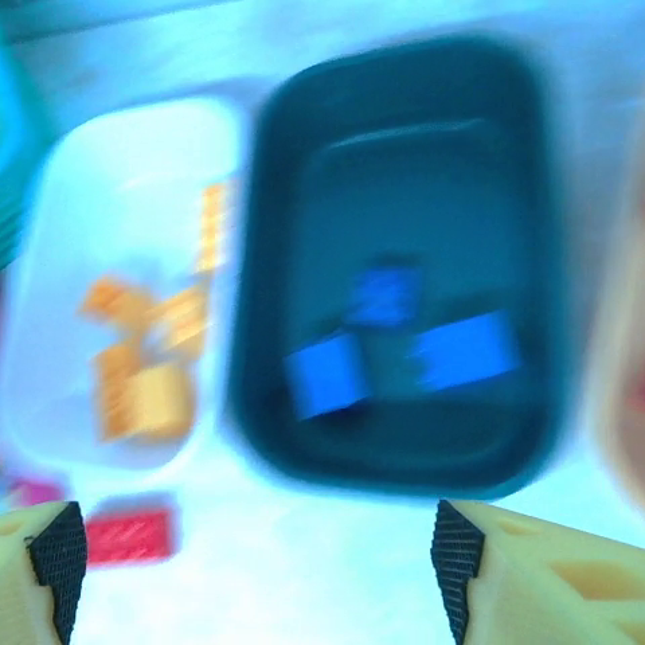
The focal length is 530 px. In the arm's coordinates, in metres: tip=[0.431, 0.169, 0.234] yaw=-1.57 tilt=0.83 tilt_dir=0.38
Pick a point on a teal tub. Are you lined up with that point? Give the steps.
Teal tub: at (419, 188)
Going straight down, the gripper lands at: (395, 505)
Error right in the image ≈ 0.022 m
Error up in the image ≈ 0.191 m
Image right, in the arm's axes = (cos(yaw), sin(yaw)) = (cos(-1.57), sin(-1.57)) = (0.001, -1.000)
Image up, in the arm's axes = (-sin(yaw), cos(yaw)) = (1.000, 0.001)
Move = error right · image right + error up · image up = 0.022 · (0.001, -1.000) + 0.191 · (1.000, 0.001) = (0.191, -0.022) m
New position = tip + move = (0.431, 0.169) + (0.191, -0.022) = (0.622, 0.147) m
Distance to move = √(0.191² + (-0.022)²) = 0.192 m
Lined up (within 0.02 m)? 0.192 ≥ 0.02, so no
